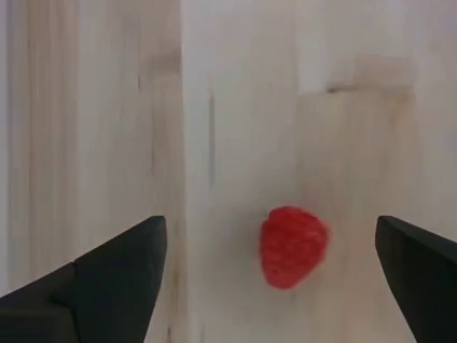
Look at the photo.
Prompt: Could you tell me the width of the small red raspberry-like berry, in cm? Tell me briefly.
Response: About 2.2 cm across.

Prompt: Depth of the small red raspberry-like berry from the viewer, in cm? Answer in a sentence.
Response: The camera is 11.4 cm from the small red raspberry-like berry.

